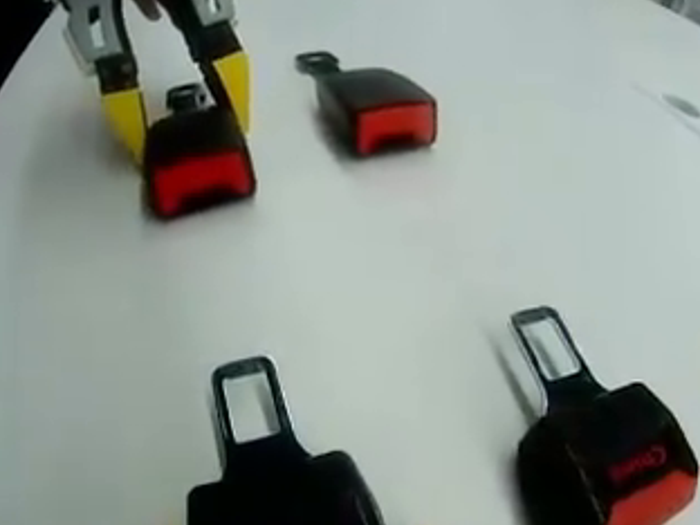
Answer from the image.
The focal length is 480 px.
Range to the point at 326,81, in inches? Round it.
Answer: Around 10 inches.
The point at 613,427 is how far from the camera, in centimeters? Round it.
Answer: That's 11 centimeters.
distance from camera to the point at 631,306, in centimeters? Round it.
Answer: Close to 18 centimeters.
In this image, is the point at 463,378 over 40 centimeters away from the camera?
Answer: no
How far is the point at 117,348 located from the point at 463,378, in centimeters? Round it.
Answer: The distance is about 13 centimeters.
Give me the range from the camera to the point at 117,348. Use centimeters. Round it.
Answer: It's roughly 16 centimeters from the lens.
